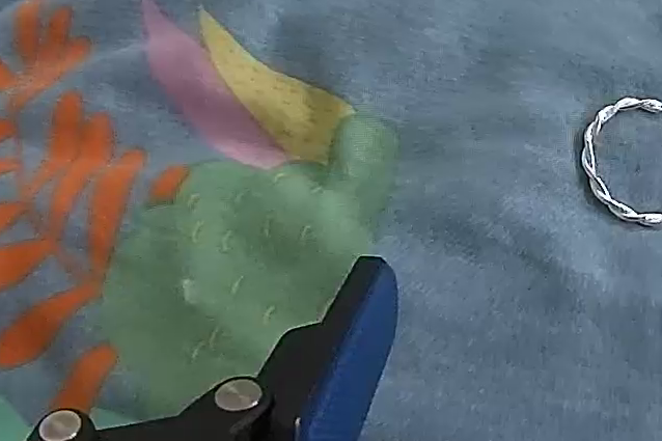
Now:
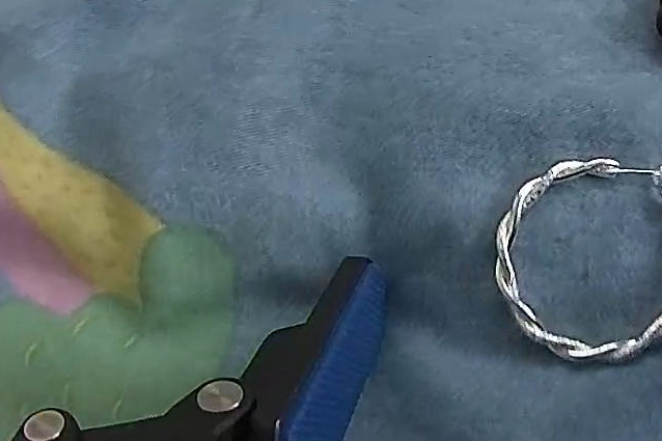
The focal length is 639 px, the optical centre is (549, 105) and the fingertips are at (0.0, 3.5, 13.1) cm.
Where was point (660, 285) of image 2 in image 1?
out of view
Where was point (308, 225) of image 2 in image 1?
[458, 121]
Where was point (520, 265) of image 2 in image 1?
[597, 156]
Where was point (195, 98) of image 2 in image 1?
[384, 37]
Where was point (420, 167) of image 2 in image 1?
[535, 91]
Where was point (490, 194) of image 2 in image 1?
[579, 111]
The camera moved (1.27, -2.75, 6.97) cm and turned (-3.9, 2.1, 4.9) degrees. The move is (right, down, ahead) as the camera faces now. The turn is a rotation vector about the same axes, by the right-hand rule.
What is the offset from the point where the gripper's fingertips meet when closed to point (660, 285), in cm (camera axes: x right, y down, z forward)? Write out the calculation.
Same point in image 1: out of view, so can't triangulate
Depth ≈ 11.8 cm
Right of the camera ≈ 2.1 cm
Down from the camera ≈ 3.5 cm
Offset = (right, down, depth) - fingertips = (2.1, 3.5, 11.8) - (0.0, 3.5, 13.1) = (2.1, 0.0, -1.3) cm
Between the fingers? maybe
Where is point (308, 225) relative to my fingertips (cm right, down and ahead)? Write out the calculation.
Same point in image 1: (458, 121)
Lens distortion: large, but it has little effect on this depth
Corrected for the turn = (458, 121) rotated by (3.9, -2.1, -4.9) degrees = (434, 86)
Parallax in y = 86 - 225 = -139 px
Pixels from centre = 86 - 105 = -19 px
Depth = (focal length × move down - pixels from centre × move ahead) / parallax = (639 × (-2.75) - (-19) × 6.97) / (-139) = (-1757.25 - (-132.43)) / (-139) = -1624.82 / (-139) = 11.7 cm
Right of the camera ≈ -4.7 cm
Down from the camera ≈ 2.4 cm
Offset = (right, down, depth) - fingertips = (-4.7, 2.4, 11.7) - (0.0, 3.5, 13.1) = (-4.7, -1.1, -1.4) cm
Between the fingers? maybe
